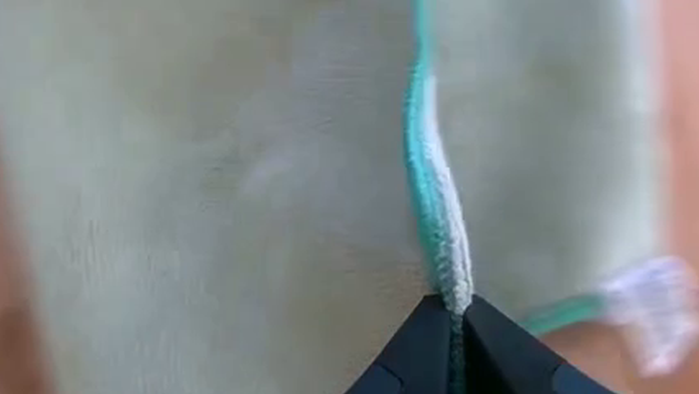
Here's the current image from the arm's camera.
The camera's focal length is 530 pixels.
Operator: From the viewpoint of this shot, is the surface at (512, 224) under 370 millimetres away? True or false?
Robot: true
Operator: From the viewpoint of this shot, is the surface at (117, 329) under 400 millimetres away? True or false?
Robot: true
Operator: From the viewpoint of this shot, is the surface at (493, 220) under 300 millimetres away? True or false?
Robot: true
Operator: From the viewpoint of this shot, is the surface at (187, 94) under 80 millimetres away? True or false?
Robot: false
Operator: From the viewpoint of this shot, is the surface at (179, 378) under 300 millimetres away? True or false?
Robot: true
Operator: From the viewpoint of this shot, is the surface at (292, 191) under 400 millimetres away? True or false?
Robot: true
